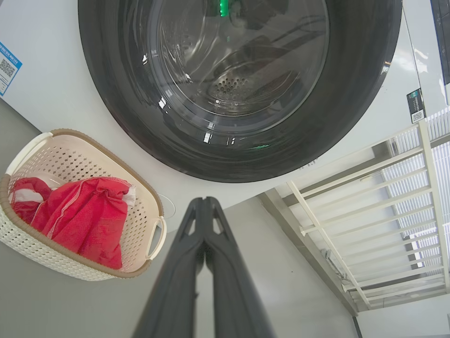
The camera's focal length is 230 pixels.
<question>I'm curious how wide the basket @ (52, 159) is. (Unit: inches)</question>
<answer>11.2 in</answer>
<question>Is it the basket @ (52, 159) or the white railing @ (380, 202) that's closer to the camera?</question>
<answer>the basket</answer>
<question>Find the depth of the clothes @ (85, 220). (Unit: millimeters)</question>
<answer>393 mm</answer>
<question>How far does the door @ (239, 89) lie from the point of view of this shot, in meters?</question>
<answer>0.449 m</answer>
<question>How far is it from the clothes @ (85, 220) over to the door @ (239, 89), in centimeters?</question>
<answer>37.2 cm</answer>
